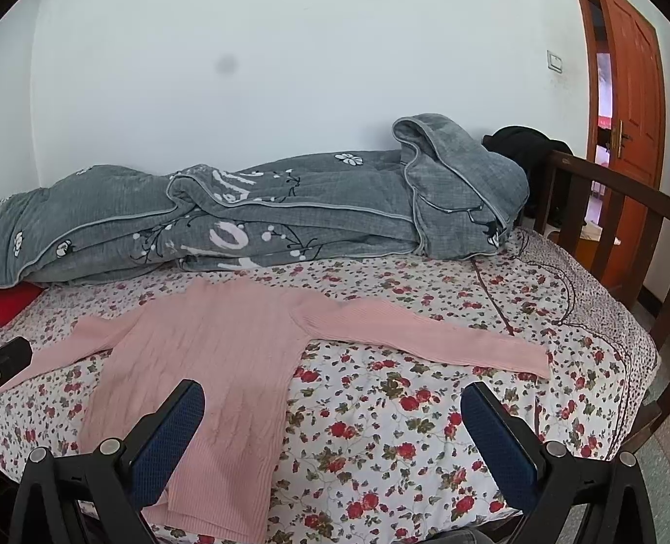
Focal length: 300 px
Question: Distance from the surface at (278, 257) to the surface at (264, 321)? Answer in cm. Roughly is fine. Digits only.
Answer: 23

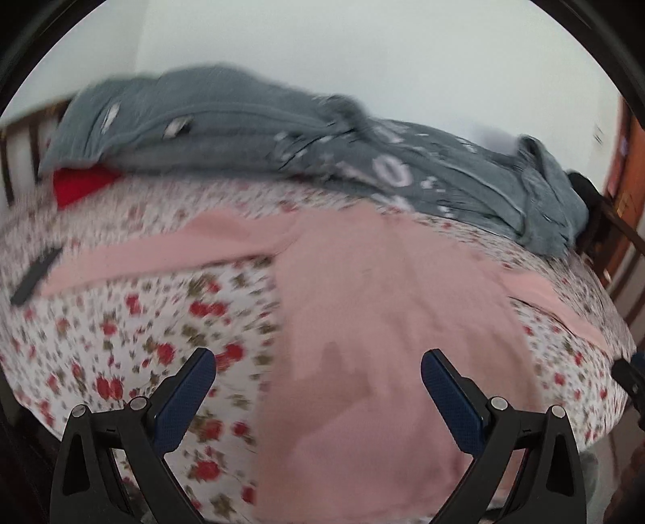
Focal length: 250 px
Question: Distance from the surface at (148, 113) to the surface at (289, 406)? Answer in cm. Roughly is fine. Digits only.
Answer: 63

